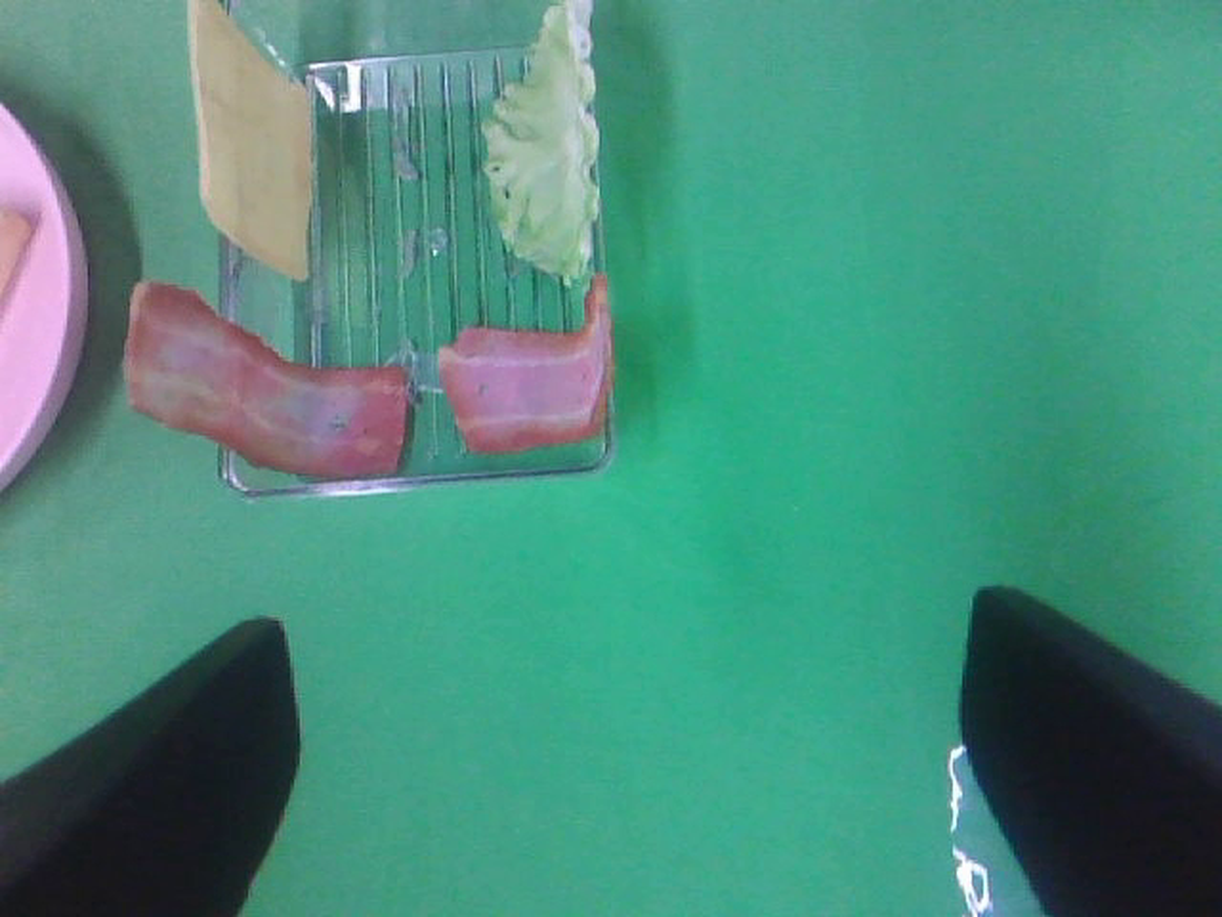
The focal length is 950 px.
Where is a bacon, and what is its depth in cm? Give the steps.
Pixel: (529, 383)
Endpoints: (522, 330), (569, 441)
Size in the image = sqrt((569 - 522)^2 + (441 - 330)^2) = 121 px
Physical size ≈ 4.8 cm
Depth = focal length * physical size / size in the image = 950 * 4.8 / 121 = 37.7 cm
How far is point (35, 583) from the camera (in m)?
0.369
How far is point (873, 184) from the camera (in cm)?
38.0
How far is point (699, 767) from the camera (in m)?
0.352
